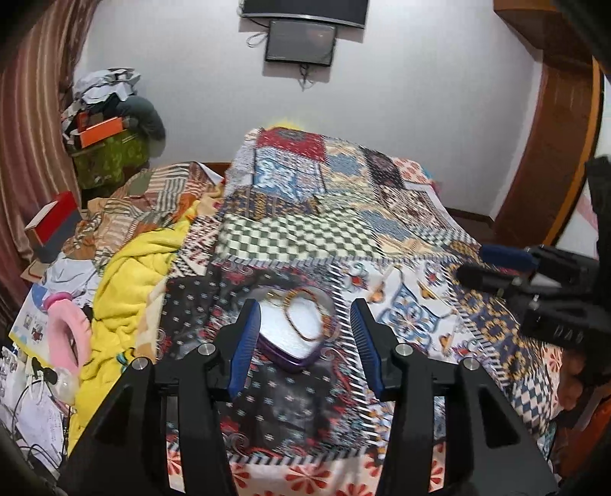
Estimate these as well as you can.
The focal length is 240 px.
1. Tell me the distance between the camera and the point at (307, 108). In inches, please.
52.2 inches, roughly.
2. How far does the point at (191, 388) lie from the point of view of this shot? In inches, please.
Roughly 2.2 inches from the viewpoint.
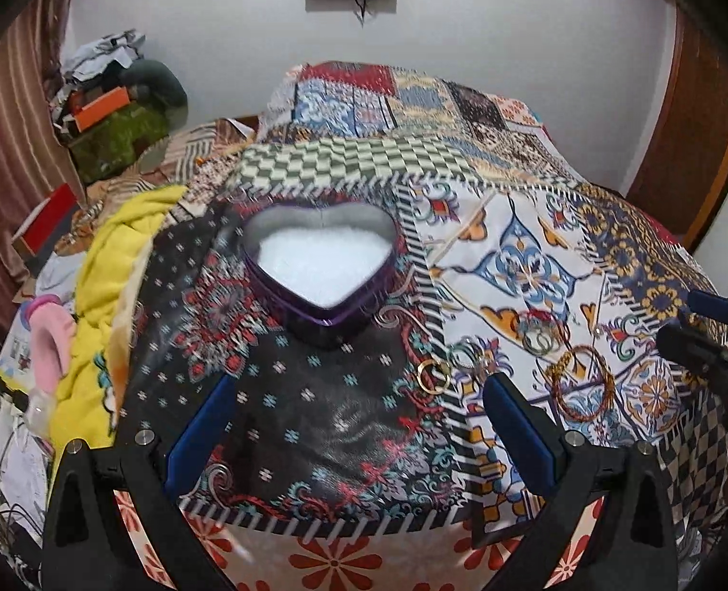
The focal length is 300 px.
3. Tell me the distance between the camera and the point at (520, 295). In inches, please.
7.9 inches, roughly.
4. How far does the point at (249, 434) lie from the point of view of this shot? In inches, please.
Roughly 5.1 inches from the viewpoint.
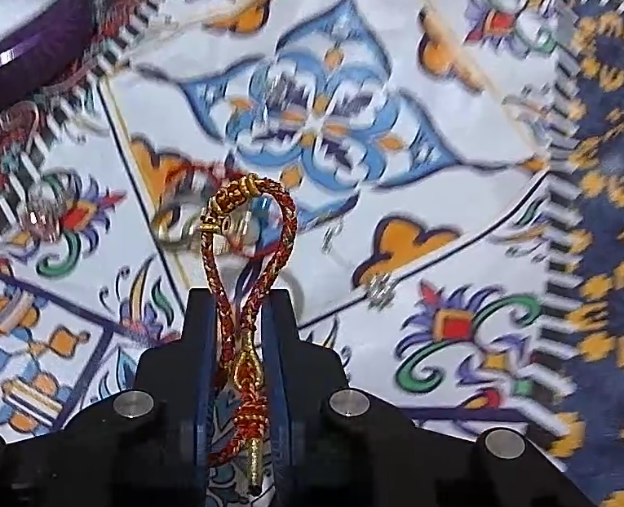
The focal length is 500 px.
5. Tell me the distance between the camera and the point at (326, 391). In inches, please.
3.4 inches, roughly.
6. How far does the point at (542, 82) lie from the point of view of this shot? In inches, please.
Roughly 7.6 inches from the viewpoint.
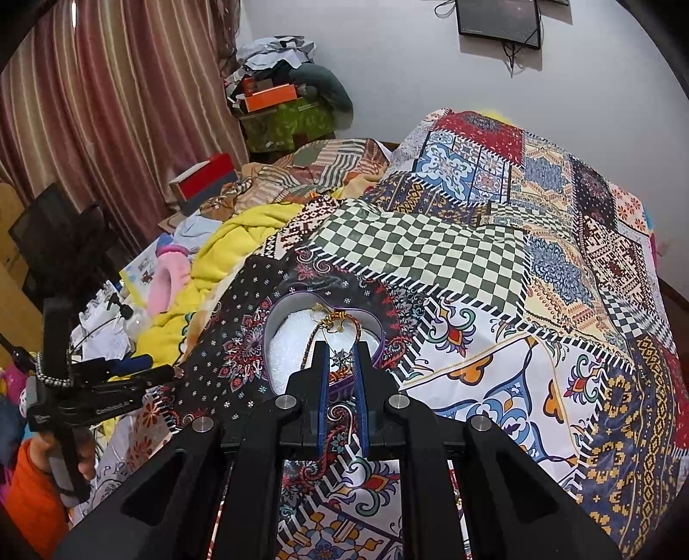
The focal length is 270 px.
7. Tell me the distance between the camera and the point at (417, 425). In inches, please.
2.6 inches, roughly.
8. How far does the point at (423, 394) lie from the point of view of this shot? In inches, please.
Roughly 7.6 inches from the viewpoint.
